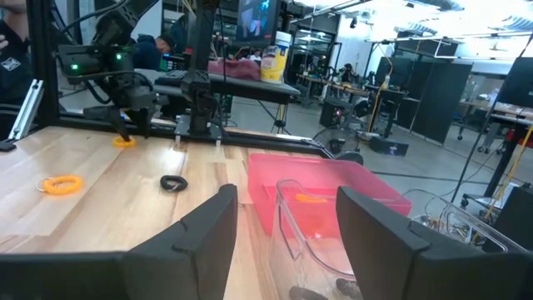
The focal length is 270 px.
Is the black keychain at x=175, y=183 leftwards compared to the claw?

yes

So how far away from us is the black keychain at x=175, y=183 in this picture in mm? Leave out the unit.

496

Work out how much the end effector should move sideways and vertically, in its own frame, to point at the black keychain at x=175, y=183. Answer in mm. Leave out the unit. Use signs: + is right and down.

-175, 174

